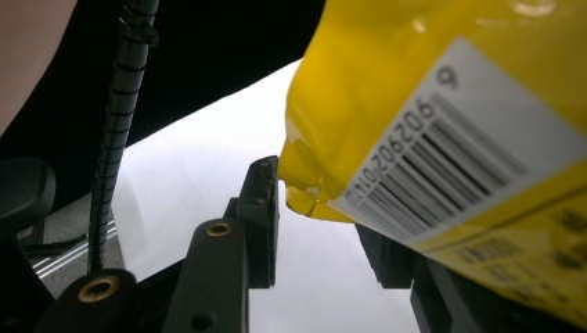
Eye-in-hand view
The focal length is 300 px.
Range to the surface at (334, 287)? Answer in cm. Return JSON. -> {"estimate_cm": 22.2}
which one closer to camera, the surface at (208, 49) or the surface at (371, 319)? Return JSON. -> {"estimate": "surface at (371, 319)"}
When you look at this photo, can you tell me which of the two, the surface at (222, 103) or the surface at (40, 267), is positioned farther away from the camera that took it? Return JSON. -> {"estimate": "surface at (40, 267)"}
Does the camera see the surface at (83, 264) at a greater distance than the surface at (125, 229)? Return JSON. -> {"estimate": true}
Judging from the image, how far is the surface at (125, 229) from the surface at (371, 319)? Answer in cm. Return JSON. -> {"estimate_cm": 24.7}
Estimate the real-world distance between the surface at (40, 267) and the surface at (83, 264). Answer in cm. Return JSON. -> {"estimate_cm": 16.8}
